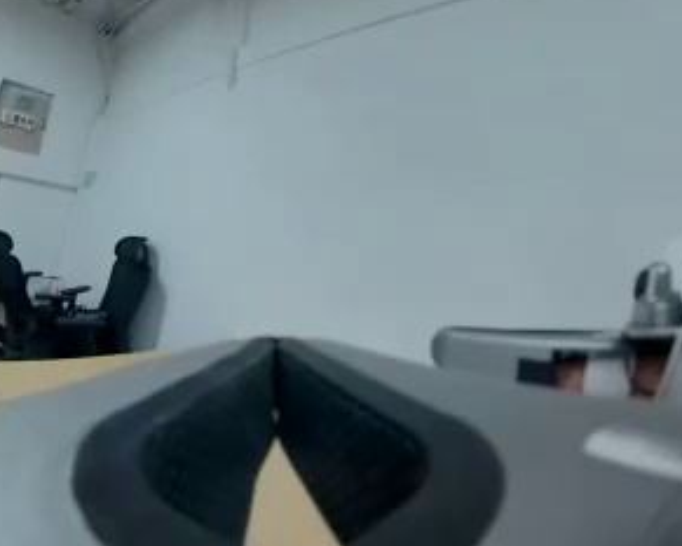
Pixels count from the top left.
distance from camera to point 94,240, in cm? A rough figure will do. roughly 224 cm
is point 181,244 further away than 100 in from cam no
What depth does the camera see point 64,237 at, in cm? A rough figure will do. roughly 234 cm
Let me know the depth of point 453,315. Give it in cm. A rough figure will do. roughly 113 cm
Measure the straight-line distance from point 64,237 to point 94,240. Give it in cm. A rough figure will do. roughly 42 cm
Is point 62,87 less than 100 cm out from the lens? no
